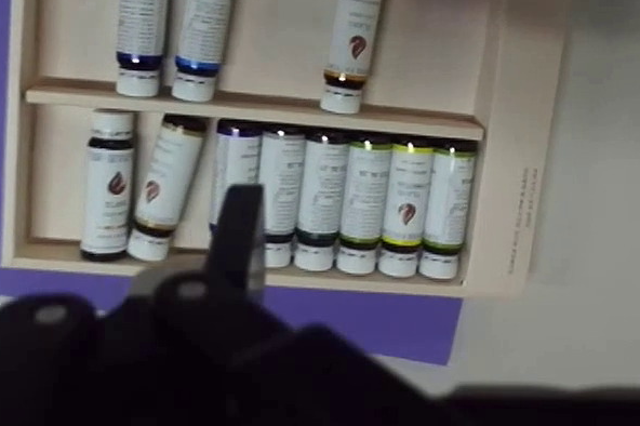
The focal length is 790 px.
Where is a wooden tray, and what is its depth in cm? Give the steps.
Position in the image: (471, 29)
Edges: (7, 90), (550, 127)
Size in the image = sqrt((550 - 7)^2 + (127 - 90)^2) = 544 px
Real size ≈ 28.6 cm
Distance = focal length * real size / size in the image = 790 * 28.6 / 544 = 41.5 cm
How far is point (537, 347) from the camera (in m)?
0.495
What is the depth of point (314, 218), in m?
0.434
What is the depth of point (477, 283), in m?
0.452
